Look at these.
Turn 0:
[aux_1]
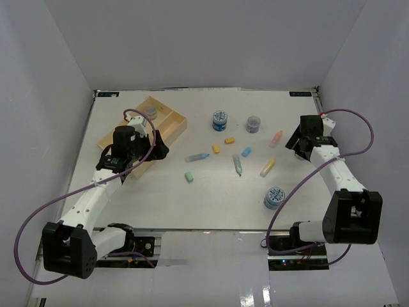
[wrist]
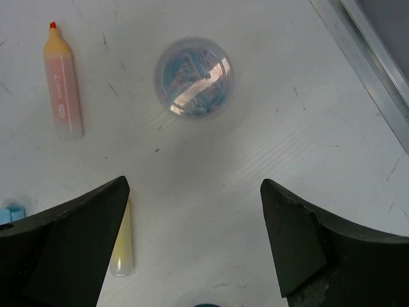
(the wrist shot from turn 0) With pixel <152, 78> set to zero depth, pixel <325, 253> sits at -6.3 inches.
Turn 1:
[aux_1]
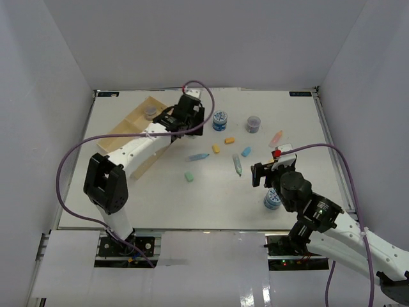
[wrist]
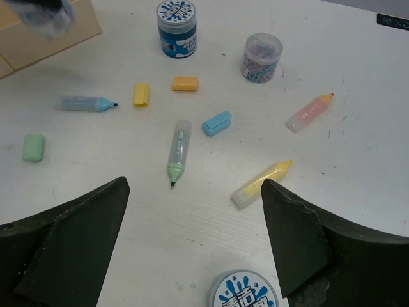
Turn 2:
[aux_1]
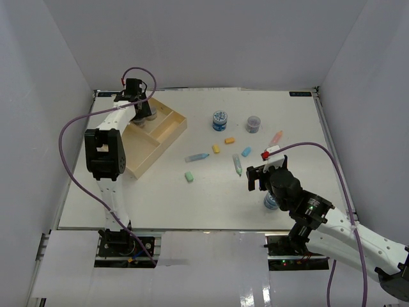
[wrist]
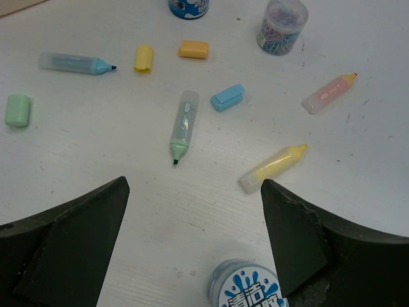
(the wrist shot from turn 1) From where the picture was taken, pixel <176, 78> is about 16.1 inches away.
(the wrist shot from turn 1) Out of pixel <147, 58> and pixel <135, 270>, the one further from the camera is pixel <147, 58>.
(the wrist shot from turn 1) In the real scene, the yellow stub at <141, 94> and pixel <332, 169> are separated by 12.3 inches, point to point.
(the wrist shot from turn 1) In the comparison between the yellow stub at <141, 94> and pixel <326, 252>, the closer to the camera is pixel <326, 252>.
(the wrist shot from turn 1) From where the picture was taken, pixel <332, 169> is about 14.4 inches away.
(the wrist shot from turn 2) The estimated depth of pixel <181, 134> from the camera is 12.4 inches.
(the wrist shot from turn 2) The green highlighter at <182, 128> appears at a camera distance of 12.5 inches.
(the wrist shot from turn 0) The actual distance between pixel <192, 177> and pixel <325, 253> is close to 7.2 inches.
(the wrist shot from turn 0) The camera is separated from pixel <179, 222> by 10.2 inches.
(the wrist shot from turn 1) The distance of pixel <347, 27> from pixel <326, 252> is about 22.3 inches.
